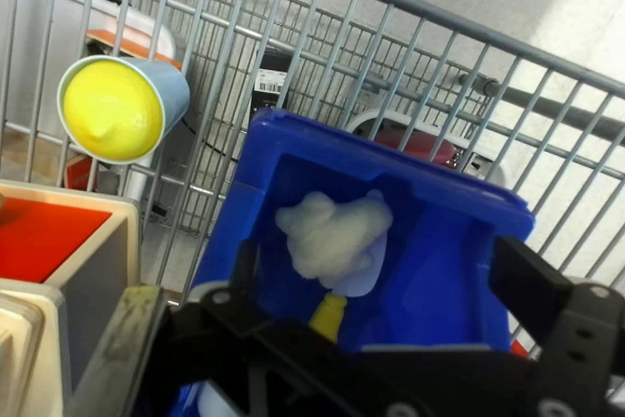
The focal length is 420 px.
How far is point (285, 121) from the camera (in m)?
0.199
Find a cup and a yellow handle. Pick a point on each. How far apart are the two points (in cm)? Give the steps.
Cup: at (122, 94), depth ≈ 18.1 cm
Yellow handle: at (326, 320), depth ≈ 28.5 cm
Difference in the image plane ≈ 15.5 cm
Depth difference = 28.5 − 18.1 = 10.4 cm
Total distance = √(difference in the image plane² + depth difference²) = √(15.5² + 10.4²) = 18.7 cm
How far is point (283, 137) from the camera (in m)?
0.195
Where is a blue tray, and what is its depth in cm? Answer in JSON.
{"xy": [429, 306], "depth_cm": 24.0}
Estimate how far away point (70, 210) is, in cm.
27.4
